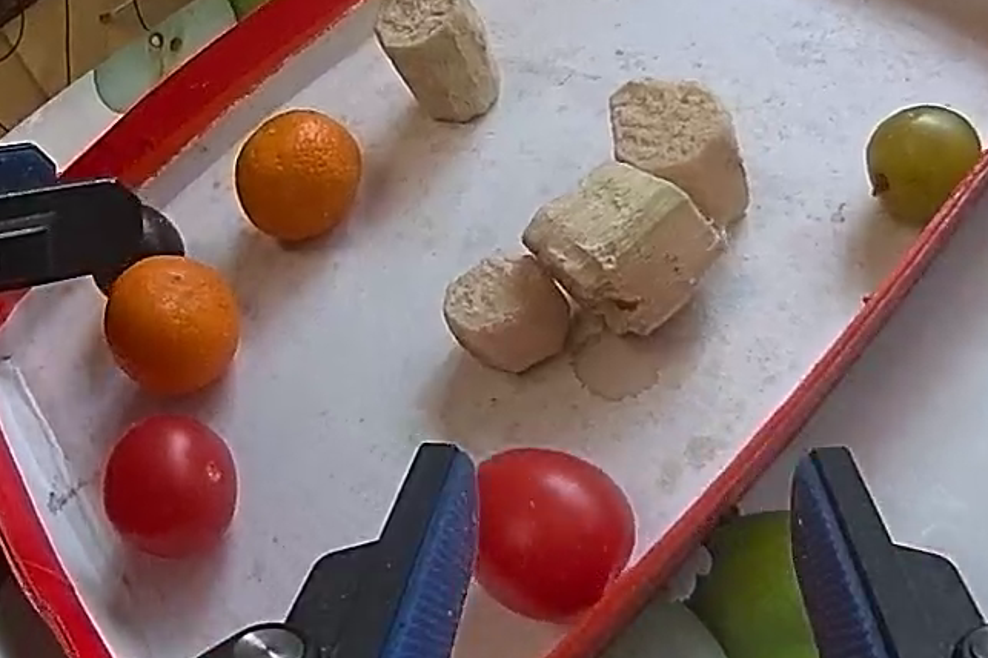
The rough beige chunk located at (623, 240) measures 1.2 inches across.
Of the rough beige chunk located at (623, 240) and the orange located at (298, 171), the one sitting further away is the orange.
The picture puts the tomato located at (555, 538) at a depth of 6.3 inches.
